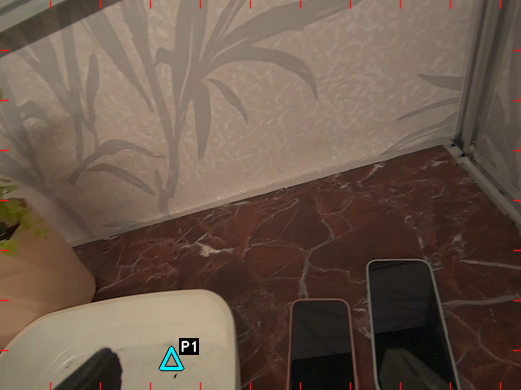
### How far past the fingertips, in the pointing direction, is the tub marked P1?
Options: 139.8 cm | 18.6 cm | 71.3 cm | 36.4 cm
18.6 cm

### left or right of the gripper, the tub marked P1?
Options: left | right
left

